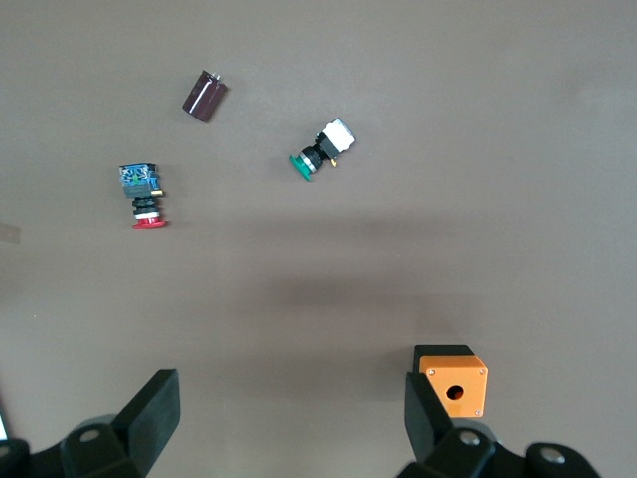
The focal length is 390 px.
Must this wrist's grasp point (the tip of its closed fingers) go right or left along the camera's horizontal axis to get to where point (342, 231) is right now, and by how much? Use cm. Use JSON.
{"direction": "right", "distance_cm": 3.9}

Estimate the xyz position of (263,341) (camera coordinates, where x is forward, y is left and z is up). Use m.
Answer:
(0.535, 0.080, -0.140)

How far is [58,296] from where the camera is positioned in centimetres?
52.0

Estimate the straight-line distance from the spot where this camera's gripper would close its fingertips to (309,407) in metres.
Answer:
0.436

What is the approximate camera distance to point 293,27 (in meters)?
0.448

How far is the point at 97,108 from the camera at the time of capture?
1.532ft

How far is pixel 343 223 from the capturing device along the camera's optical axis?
19.68 inches

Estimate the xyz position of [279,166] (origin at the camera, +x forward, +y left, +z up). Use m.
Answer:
(0.484, 0.053, 0.092)

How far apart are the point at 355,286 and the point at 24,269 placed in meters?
0.445

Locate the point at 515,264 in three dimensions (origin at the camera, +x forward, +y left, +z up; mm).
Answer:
(513, -260, -32)

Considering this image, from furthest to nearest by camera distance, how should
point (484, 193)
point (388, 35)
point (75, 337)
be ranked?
point (75, 337) → point (484, 193) → point (388, 35)

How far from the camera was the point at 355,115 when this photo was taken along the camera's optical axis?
47.0 centimetres

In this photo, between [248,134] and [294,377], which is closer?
[248,134]

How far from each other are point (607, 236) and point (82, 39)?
70.3 cm

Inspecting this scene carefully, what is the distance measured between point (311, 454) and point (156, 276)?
0.348 metres

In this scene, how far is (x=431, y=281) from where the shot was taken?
51.8 centimetres

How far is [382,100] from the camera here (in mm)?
466

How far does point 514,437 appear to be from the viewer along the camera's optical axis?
572 mm

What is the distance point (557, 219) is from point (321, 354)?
363 millimetres

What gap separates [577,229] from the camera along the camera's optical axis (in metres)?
0.503

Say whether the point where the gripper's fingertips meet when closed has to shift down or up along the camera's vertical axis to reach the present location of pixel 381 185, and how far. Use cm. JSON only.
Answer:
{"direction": "up", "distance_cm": 12.9}

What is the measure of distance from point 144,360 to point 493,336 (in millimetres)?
491

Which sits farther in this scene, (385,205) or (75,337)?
(75,337)

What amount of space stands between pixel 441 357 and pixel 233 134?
1.290 ft

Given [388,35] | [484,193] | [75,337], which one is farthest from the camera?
[75,337]

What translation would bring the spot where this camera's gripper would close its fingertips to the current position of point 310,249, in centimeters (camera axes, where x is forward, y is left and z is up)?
(34.3, 0.4, 4.8)

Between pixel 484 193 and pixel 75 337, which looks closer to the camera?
pixel 484 193
